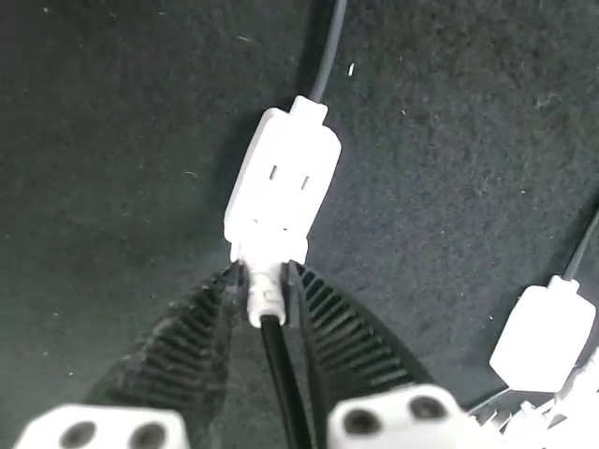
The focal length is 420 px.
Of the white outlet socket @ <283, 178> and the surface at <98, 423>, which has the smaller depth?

The surface at <98, 423>.

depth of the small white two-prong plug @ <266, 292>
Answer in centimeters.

Around 12.5 cm.

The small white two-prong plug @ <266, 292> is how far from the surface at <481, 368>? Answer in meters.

That's roughly 0.156 m.

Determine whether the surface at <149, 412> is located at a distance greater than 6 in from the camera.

No.

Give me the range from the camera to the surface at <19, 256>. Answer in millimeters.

It's 167 mm away.

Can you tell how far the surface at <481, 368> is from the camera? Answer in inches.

The depth is 8.8 in.

